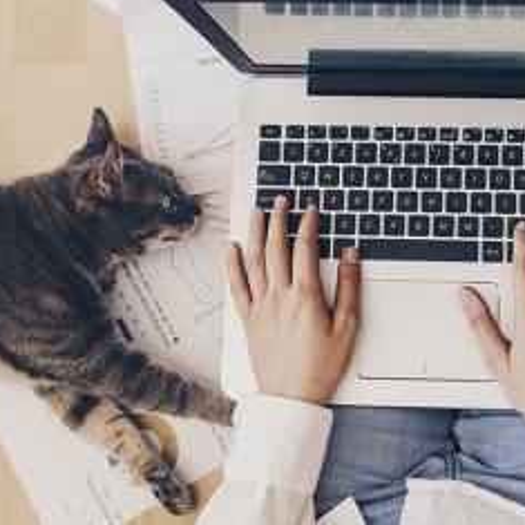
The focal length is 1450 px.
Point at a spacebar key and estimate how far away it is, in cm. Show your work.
Position in the image: (418, 251)
Endpoints: (358, 249), (476, 251)
Size in the image = √((476 - 358)² + (251 - 249)²) = 118 px
Real size ≈ 8.6 cm
Distance = focal length · real size / size in the image = 1450 · 8.6 / 118 = 105.7 cm
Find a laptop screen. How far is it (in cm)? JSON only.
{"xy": [483, 30], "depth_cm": 96.8}
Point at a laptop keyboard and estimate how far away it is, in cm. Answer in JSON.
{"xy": [485, 188], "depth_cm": 106.0}
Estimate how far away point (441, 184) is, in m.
1.059
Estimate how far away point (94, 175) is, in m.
1.161
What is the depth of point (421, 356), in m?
1.055
